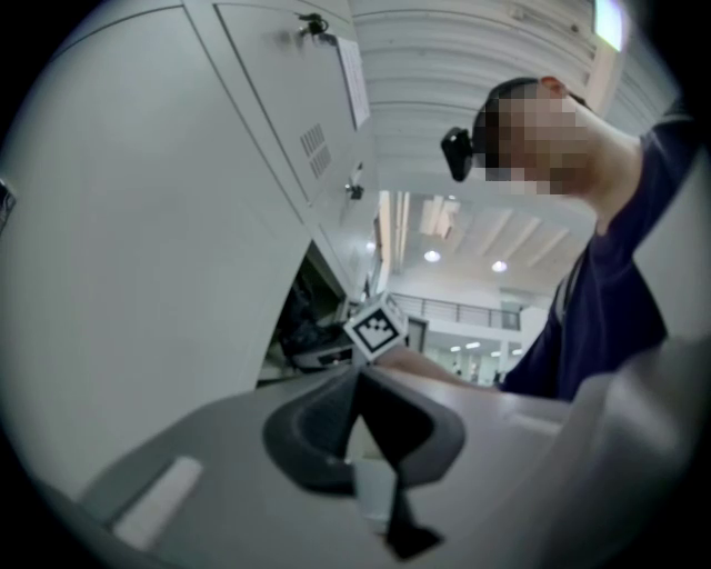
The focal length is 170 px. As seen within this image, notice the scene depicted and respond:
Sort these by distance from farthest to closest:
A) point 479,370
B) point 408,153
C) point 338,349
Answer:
point 479,370
point 408,153
point 338,349

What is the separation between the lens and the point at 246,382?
0.475 ft

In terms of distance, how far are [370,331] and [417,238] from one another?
5.540m

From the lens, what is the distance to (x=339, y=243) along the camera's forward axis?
0.340 meters

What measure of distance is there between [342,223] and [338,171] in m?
0.105

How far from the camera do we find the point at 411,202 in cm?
412.8

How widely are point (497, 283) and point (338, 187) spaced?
719.2 centimetres

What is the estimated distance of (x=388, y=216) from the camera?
4.217 meters

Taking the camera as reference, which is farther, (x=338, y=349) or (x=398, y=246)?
(x=398, y=246)

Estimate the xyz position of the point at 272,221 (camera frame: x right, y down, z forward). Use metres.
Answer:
(-0.088, -0.066, 0.159)

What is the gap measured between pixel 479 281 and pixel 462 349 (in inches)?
101.36

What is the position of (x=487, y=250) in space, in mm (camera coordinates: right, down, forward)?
(4319, -1112, 4700)

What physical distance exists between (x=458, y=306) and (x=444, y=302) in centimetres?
51.3

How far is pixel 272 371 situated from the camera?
26.8 cm

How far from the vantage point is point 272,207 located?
6.10 inches

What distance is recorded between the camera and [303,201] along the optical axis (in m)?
0.202

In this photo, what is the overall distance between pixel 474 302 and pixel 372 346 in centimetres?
659.8

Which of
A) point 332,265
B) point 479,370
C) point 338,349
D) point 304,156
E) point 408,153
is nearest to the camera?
point 304,156

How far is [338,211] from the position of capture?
0.310 meters

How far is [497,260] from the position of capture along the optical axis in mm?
4938

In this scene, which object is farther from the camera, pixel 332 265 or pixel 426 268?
pixel 426 268

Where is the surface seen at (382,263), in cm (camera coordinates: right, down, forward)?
(91.9, -71.9, 590.9)

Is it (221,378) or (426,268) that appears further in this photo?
(426,268)
